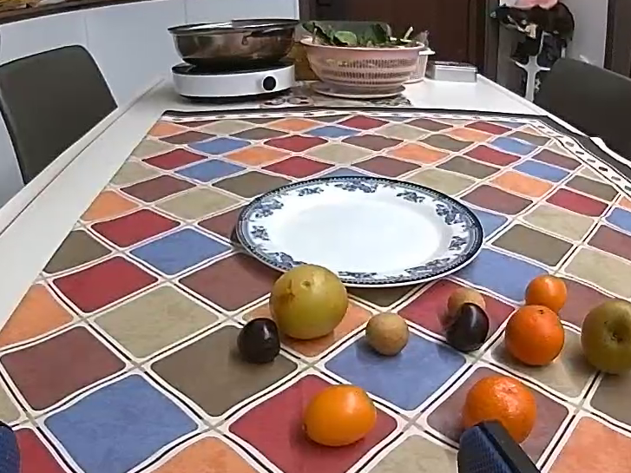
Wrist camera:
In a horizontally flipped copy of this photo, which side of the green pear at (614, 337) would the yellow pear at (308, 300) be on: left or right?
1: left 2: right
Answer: 2
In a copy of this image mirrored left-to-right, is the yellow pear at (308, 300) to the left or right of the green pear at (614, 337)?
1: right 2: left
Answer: 1
